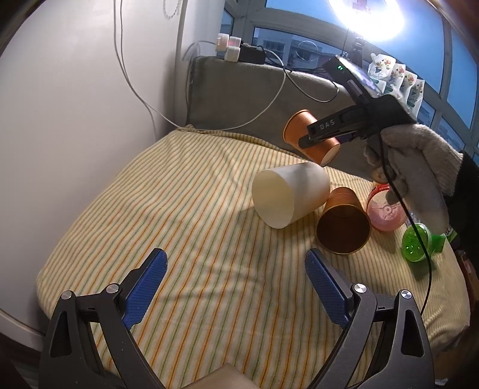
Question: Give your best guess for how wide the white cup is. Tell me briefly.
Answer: The white cup is roughly 7 centimetres across.

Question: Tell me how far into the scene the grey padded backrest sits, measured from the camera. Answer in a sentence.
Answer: In this image, the depth of the grey padded backrest is roughly 39 centimetres.

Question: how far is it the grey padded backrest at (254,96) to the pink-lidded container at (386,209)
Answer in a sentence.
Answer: The estimated distance from the pink-lidded container to the grey padded backrest is 37 centimetres.

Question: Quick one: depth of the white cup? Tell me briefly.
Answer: The white cup is at a depth of 20 centimetres.

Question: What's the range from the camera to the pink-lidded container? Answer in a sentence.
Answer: From the viewpoint of this photo, the pink-lidded container is 23 centimetres away.

